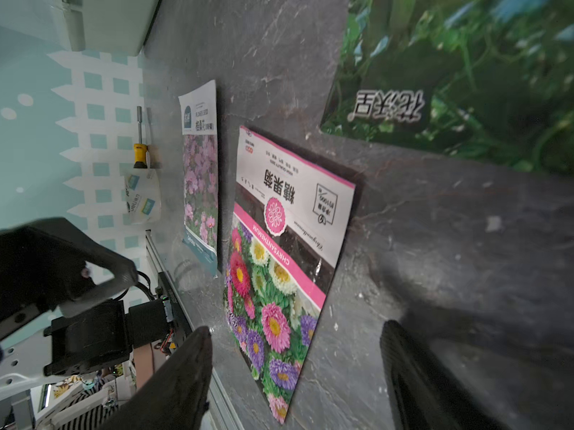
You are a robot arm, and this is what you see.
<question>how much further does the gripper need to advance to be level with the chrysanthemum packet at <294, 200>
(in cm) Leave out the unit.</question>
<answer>6.6</answer>
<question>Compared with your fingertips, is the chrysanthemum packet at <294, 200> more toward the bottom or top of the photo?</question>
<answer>top</answer>
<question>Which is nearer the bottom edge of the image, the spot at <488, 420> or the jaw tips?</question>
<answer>the spot at <488, 420></answer>
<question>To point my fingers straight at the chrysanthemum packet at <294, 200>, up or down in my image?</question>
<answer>up</answer>
